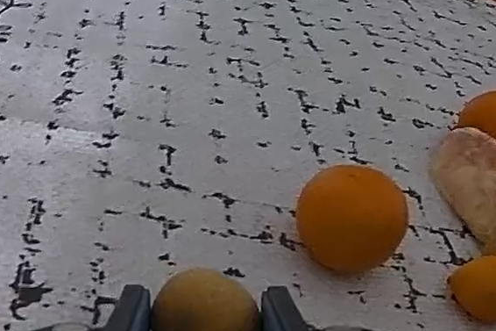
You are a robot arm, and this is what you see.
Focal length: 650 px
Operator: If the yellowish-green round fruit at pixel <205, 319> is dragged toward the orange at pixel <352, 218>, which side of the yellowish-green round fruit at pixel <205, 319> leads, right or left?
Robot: Right.
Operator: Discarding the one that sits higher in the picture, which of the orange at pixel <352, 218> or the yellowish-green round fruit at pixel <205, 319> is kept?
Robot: The yellowish-green round fruit.
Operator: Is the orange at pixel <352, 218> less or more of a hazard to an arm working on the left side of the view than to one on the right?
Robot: Less.
